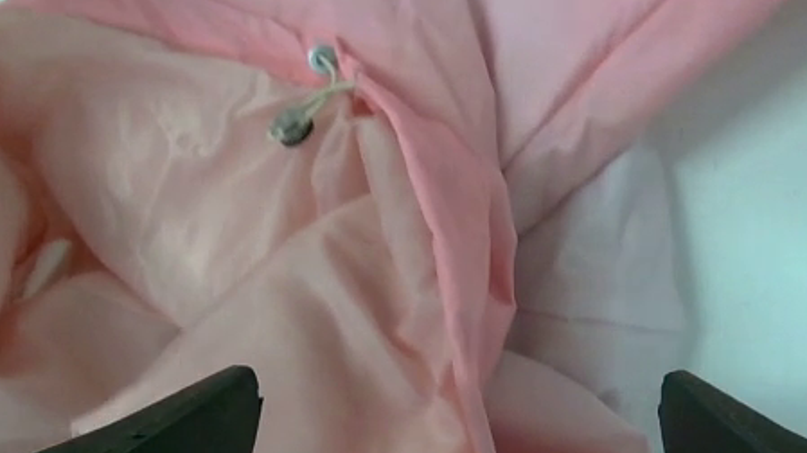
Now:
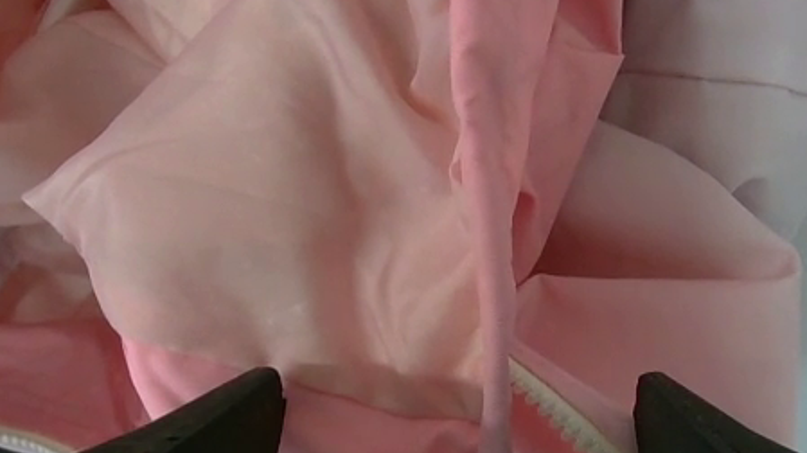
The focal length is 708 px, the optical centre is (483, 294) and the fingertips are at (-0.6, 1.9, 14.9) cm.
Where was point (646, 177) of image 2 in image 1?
[539, 389]
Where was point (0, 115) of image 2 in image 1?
[15, 364]
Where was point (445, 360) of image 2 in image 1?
out of view
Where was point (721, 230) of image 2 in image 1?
[596, 425]
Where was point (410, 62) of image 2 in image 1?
[395, 317]
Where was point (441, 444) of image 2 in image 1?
out of view
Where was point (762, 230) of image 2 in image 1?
[623, 424]
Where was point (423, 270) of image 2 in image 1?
out of view
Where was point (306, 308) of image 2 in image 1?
out of view
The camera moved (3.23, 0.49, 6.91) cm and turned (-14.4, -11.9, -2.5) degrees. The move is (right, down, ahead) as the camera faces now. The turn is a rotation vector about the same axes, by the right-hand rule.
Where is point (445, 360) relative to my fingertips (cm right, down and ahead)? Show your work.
In image 1: out of view, so can't triangulate
Estimated depth ≈ 14.0 cm
Right of the camera = (x − centre x) × depth / focal length = (445 − 483) × 14.0 / 708 = -0.8 cm
Down from the camera = (y − centre y) × depth / focal length = (360 − 294) × 14.0 / 708 = 1.3 cm
Offset = (right, down, depth) − fingertips = (-0.8, 1.3, 14.0) − (-0.6, 1.9, 14.9) = (-0.2, -0.6, -0.9) cm
Between the fingers? maybe
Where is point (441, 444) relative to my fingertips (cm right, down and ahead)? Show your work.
In image 1: out of view, so can't triangulate
Estimated depth ≈ 13.9 cm
Right of the camera = (x − centre x) × depth / focal length = (441 − 483) × 13.9 / 708 = -0.8 cm
Down from the camera = (y − centre y) × depth / focal length = (444 − 294) × 13.9 / 708 = 2.9 cm
Offset = (right, down, depth) − fingertips = (-0.8, 2.9, 13.9) − (-0.6, 1.9, 14.9) = (-0.2, 1.0, -1.0) cm
Between the fingers? yes
